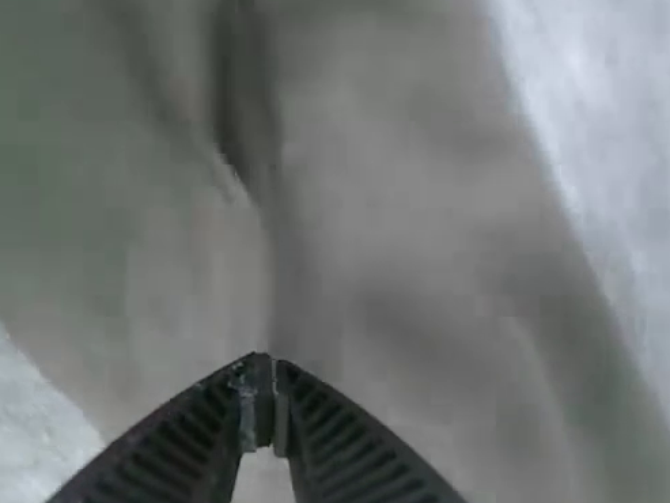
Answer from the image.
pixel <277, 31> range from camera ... 13.4 cm
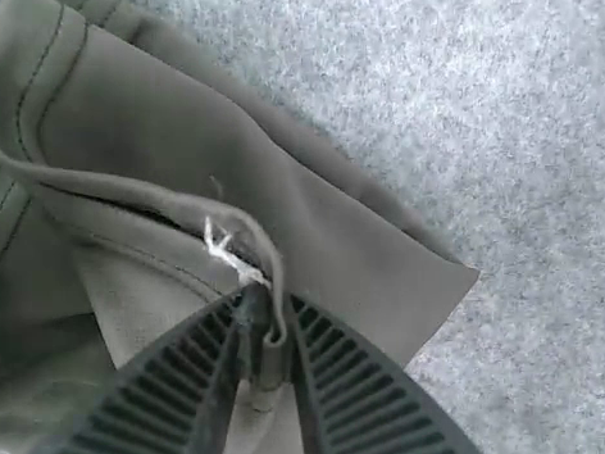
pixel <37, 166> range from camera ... 14.9 cm
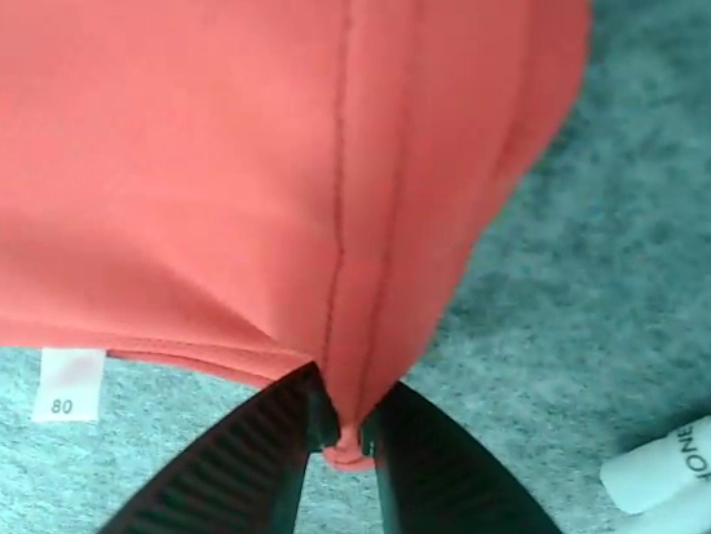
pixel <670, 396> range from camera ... 12.3 cm
